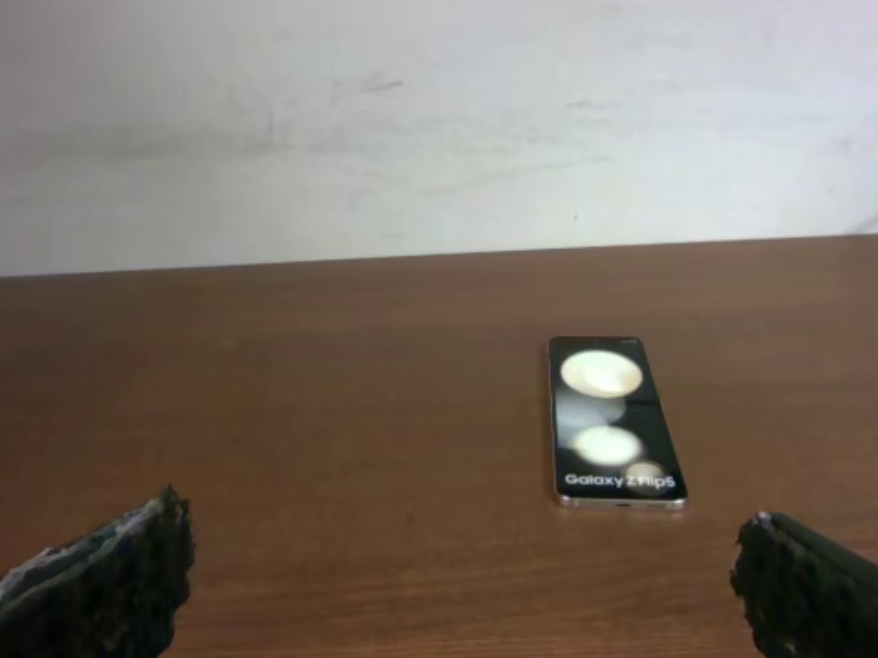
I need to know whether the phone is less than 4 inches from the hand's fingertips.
No.

